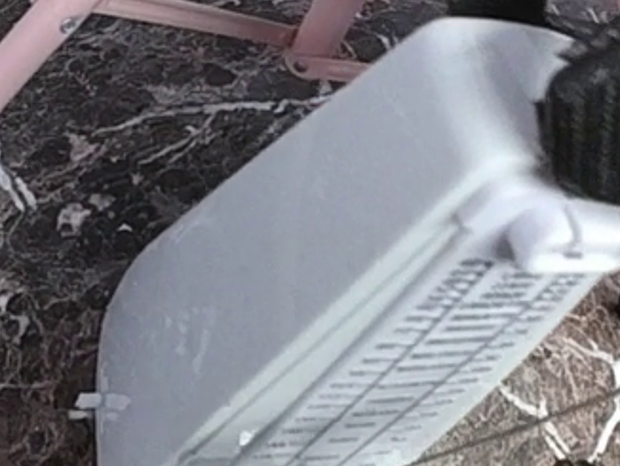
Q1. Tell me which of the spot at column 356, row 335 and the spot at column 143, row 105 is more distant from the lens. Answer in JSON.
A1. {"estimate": "spot at column 143, row 105"}

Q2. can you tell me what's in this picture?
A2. a pale grey-white plastic device with a printed scale, likely a metronome, lies on a dark veined marble-look surface, with pink bars at the top and black gripper parts at the right edge.

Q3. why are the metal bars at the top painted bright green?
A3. they're not green, the bars at the top are pink.

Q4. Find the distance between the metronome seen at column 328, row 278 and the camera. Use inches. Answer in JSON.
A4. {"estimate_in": 3.7}

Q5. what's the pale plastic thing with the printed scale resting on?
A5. a dark marble-patterned surface

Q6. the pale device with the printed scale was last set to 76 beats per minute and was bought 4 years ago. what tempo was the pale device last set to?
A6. 76 beats per minute

